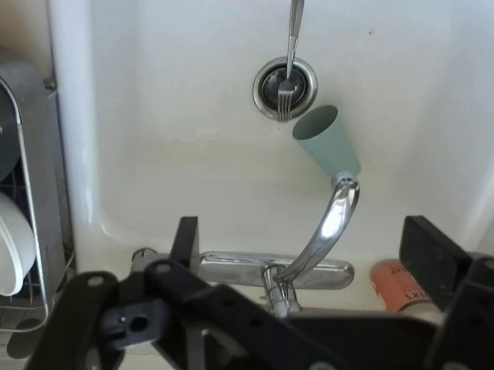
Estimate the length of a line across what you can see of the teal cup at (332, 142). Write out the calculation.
Actual size ≈ 7.2 cm
Edges: (307, 153), (348, 137)
Size in pixels = √((348 - 307)² + (153 - 137)²) = 44 px
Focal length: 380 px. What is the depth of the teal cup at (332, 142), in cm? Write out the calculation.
Depth = focal length · actual size / size in pixels = 380 · 7.2 / 44 = 62.2 cm
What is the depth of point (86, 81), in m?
0.447
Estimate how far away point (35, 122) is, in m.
0.384
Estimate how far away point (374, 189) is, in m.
0.748
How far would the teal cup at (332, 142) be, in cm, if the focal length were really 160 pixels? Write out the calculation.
Depth = focal length · actual size / size in pixels = 160 · 7.2 / 44 = 26.2 cm
